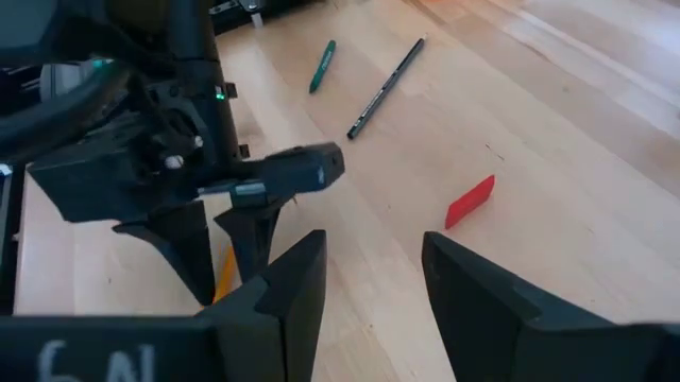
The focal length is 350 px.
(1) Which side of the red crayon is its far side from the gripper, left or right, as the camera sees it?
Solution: right
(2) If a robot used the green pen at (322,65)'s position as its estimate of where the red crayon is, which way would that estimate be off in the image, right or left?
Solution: left
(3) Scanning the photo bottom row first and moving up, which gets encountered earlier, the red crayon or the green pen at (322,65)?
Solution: the red crayon
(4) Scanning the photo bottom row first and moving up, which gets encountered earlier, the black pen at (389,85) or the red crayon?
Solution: the red crayon
